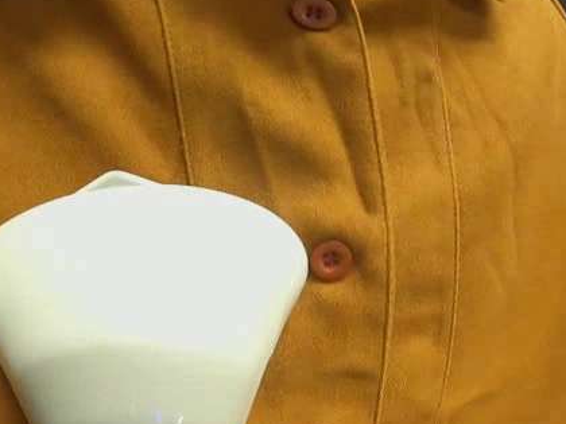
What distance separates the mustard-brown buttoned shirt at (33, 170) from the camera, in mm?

Looks like 119 mm.

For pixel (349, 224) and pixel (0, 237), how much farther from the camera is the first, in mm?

38 mm farther.

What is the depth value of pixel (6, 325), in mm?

Roughly 101 mm from the viewpoint.

